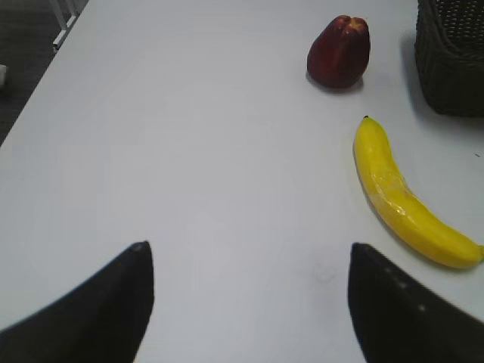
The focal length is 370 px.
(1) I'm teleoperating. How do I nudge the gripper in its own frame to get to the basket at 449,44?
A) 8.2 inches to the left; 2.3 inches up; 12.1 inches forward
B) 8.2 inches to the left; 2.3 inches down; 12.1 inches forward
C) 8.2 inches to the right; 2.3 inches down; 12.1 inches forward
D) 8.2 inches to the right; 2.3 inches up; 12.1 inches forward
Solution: D
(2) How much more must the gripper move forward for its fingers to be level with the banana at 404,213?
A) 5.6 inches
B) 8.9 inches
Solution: B
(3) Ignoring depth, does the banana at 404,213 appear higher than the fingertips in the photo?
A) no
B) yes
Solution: B
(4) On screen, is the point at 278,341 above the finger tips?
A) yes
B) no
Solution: B
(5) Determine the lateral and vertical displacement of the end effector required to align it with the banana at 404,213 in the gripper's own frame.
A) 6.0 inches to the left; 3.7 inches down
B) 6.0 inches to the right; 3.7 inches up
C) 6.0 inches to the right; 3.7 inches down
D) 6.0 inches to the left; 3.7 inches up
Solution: C
